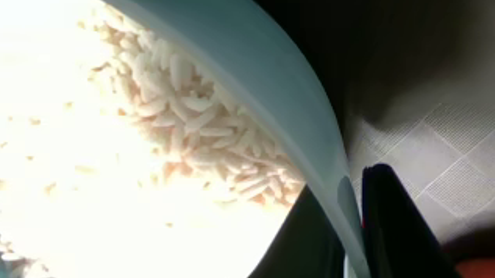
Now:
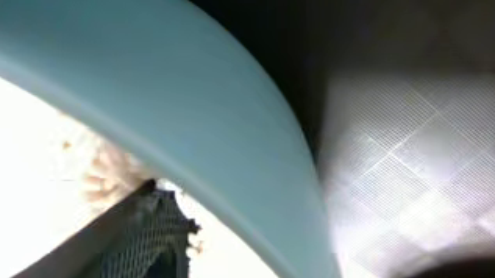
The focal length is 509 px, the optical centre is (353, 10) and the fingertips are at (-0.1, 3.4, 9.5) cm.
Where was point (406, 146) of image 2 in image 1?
[435, 114]
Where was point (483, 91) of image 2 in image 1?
out of view
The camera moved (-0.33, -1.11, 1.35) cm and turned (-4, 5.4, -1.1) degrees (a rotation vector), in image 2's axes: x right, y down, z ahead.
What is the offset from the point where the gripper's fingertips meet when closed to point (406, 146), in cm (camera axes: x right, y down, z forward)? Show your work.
Same point in image 1: (435, 114)
Lens distortion: small
Without the rotation = (435, 114) rotated by (4, -5.4, 1.1) degrees = (384, 78)
Disparity in y = 78 - 146 = -68 px
Pixels from centre = 78 - 10 = 68 px
Depth = (focal length * move down - pixels from centre * move ahead) / disparity = (509 * (-1.11) - 68 * 1.35) / (-68) = (-564.99 - 91.8) / (-68) = -656.79 / (-68) = 9.7 cm
Right of the camera = (x - centre x) * depth / focal length = (406 - 353) * 9.7 / 509 = 1.0 cm
Down from the camera = (y - centre y) * depth / focal length = (146 - 10) * 9.7 / 509 = 2.6 cm
From the fingertips = (right, down, depth) - fingertips = (1.0, 2.6, 9.7) - (-0.1, 3.4, 9.5) = (1.1, -0.8, 0.2) cm
Is that point where the fingertips would close? yes
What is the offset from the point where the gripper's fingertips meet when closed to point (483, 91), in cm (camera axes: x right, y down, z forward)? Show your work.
Same point in image 1: out of view, so can't triangulate
Depth: about 9.2 cm
Right of the camera = (x - centre x) * depth / focal length = (483 - 353) * 9.2 / 509 = 2.3 cm
Down from the camera = (y - centre y) * depth / focal length = (91 - 10) * 9.2 / 509 = 1.5 cm
From the fingertips = (right, down, depth) - fingertips = (2.3, 1.5, 9.2) - (-0.1, 3.4, 9.5) = (2.4, -1.9, -0.3) cm
Is that point where the fingertips would close? no
